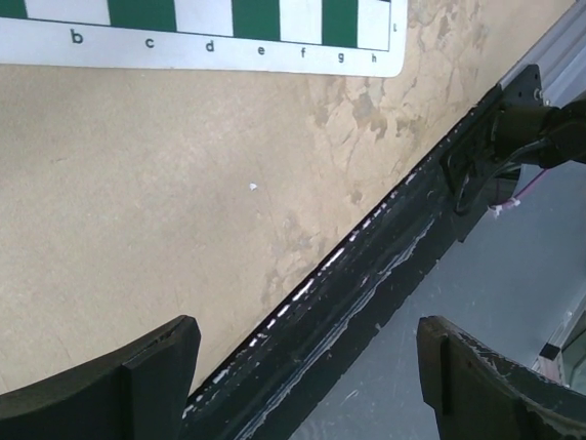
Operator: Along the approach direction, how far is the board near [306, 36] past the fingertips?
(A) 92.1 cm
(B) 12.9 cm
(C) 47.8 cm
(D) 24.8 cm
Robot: (D) 24.8 cm
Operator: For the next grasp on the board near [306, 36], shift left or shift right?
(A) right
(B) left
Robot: (B) left
